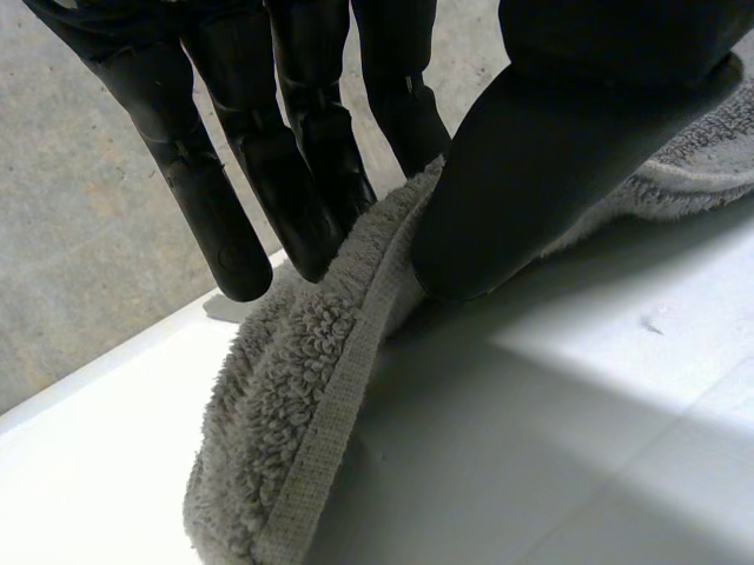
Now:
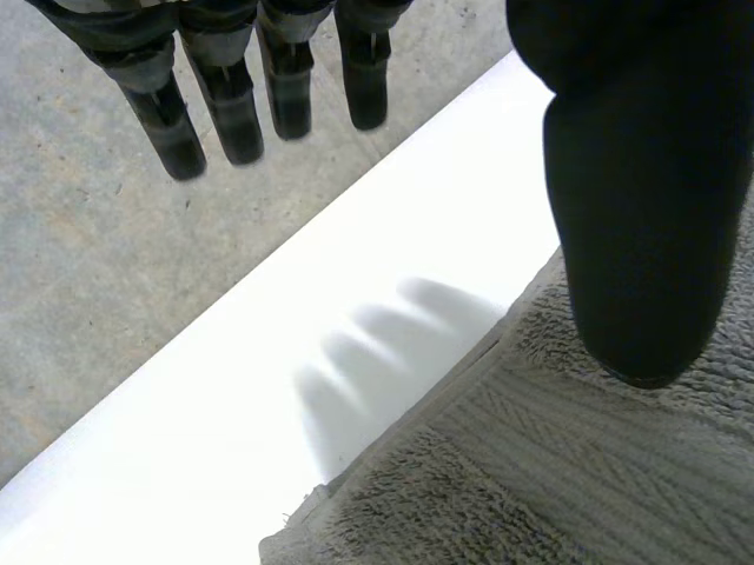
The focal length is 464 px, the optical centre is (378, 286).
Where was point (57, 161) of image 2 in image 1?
[105, 142]
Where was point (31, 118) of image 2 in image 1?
[92, 103]
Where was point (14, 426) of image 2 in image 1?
[17, 366]
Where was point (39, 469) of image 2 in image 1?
[30, 404]
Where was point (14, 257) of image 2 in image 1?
[52, 216]
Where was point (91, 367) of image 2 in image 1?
[95, 326]
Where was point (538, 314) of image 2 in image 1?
moved
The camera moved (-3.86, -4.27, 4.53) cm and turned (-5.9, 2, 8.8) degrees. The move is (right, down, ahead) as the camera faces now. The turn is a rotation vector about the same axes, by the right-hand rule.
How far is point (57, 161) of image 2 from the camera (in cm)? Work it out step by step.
Match in image 1: (105, 142)
Lens distortion: small
Corrected for the turn = (105, 142) rotated by (5.9, -2, -8.8) degrees = (49, 132)
Disparity in y = 132 - 161 = -29 px
Pixels from centre = 132 - 286 = -154 px
Depth = (focal length * move down - pixels from centre * move ahead) / disparity = (464 * (-4.27) - (-154) * 4.53) / (-29) = (-1981.28 - (-697.62)) / (-29) = -1283.66 / (-29) = 44.3 cm
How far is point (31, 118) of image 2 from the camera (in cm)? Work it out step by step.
Match in image 1: (92, 103)
Lens distortion: small
Corrected for the turn = (92, 103) rotated by (5.9, -2, -8.8) degrees = (26, 92)
Disparity in y = 92 - 118 = -26 px
Pixels from centre = 92 - 286 = -194 px
Depth = (focal length * move down - pixels from centre * move ahead) / disparity = (464 * (-4.27) - (-194) * 4.53) / (-26) = (-1981.28 - (-878.82)) / (-26) = -1102.46 / (-26) = 42.4 cm
